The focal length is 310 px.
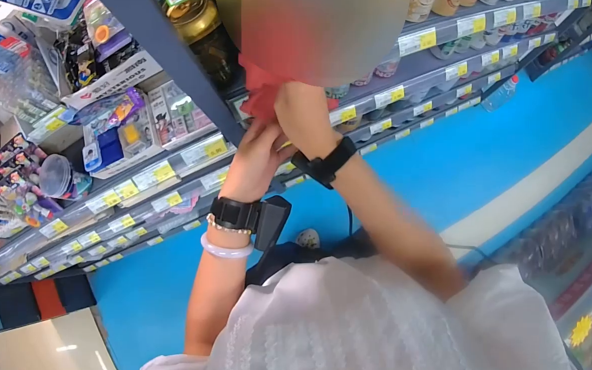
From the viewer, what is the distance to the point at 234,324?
29.3cm

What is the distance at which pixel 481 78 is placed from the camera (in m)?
1.040

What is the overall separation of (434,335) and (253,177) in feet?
0.881

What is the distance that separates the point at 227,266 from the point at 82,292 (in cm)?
159.6

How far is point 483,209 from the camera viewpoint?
7.130 feet

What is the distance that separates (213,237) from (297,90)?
0.680ft

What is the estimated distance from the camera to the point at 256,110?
0.392 m

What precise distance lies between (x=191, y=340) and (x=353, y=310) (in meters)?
0.240

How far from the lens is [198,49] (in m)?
0.317

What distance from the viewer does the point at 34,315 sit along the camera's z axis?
3.045 ft

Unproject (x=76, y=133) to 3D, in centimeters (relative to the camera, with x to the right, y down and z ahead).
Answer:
(-44.9, -10.7, 51.2)

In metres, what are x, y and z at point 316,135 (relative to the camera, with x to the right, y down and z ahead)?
(0.024, -0.057, 0.351)

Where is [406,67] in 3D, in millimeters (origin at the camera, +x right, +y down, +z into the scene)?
(277, -287, 687)

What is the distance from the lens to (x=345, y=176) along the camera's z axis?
1.193 ft

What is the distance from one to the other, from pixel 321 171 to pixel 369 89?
1.333 feet

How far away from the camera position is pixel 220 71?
39.5 centimetres

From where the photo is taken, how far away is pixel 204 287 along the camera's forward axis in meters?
0.377
